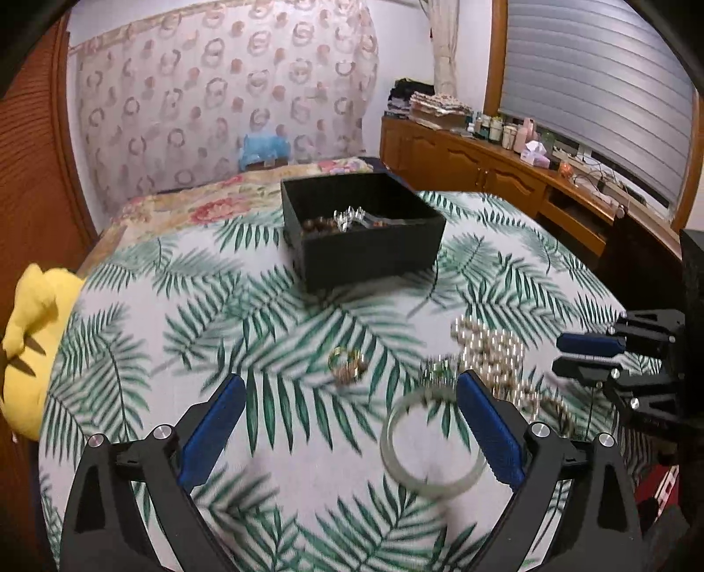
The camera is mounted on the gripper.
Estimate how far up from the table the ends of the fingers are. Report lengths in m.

0.043 meters.

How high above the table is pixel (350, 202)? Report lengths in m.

0.022 meters.

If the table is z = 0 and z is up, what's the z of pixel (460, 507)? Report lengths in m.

0.000 meters.

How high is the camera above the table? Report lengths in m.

0.161 meters.

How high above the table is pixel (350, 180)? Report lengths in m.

0.049 meters.

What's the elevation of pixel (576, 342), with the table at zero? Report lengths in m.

0.038 meters.

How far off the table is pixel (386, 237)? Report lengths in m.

0.045 meters.

